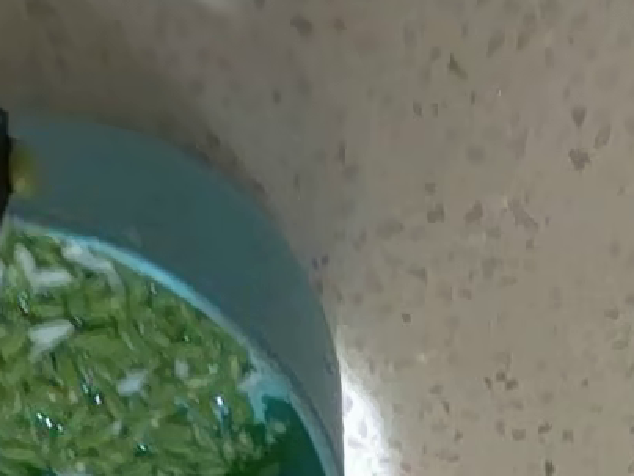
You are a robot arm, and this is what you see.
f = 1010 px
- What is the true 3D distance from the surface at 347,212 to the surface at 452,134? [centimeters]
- It comes to 2.5 centimeters.
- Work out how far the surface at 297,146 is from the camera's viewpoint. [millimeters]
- I'd say 187 millimeters.
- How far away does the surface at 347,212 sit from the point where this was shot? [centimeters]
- It's about 19.3 centimeters away.
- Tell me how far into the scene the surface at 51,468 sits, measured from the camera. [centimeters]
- Looks like 21.0 centimeters.
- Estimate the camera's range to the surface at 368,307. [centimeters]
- It's roughly 20.2 centimeters from the lens.
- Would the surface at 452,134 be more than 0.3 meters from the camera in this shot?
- Nope.
